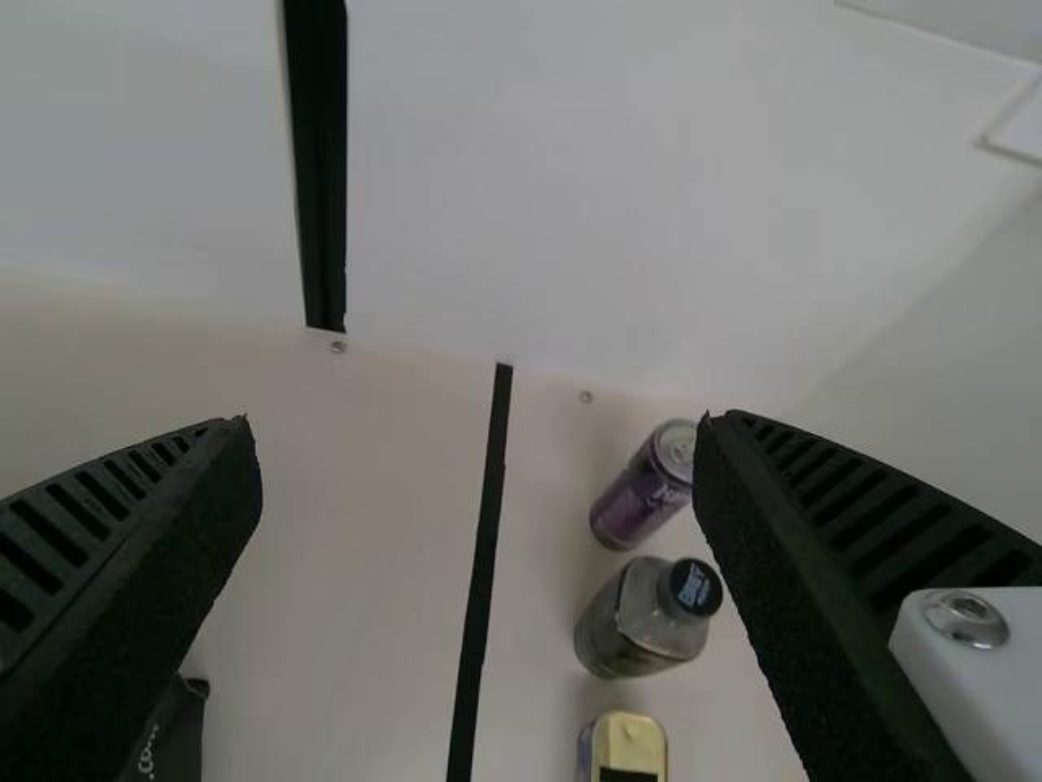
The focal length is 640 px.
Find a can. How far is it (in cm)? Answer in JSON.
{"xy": [647, 484], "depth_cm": 48.9}
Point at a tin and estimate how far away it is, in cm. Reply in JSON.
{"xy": [627, 746], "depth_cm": 45.5}
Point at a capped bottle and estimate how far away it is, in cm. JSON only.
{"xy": [643, 621], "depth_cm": 42.4}
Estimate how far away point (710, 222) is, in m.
0.496
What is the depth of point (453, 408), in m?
0.628
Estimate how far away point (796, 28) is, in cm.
37.2
